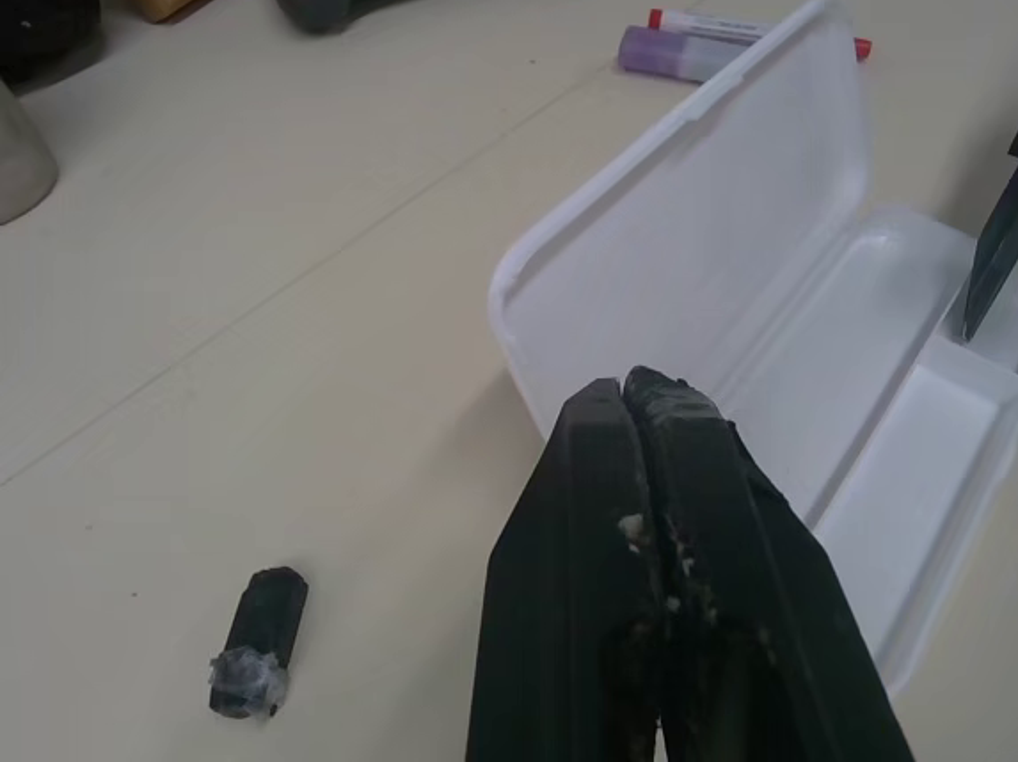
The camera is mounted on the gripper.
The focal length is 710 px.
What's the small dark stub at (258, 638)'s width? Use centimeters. 1.8 centimeters
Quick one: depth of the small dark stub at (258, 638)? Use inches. 7.6 inches
